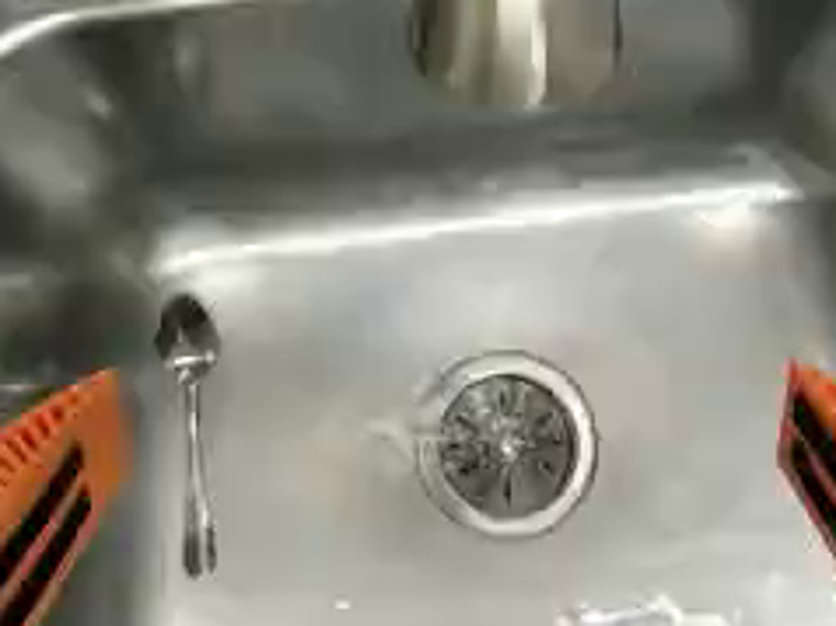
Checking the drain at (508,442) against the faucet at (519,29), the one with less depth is the faucet.
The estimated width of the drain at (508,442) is 112 mm.
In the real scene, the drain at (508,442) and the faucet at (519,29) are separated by 402 mm, point to point.
